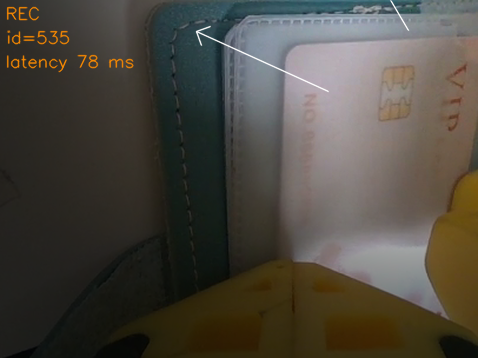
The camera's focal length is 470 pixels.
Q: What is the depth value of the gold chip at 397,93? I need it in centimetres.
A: 9.8 centimetres
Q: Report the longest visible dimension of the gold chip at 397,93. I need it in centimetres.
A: 1.1 centimetres
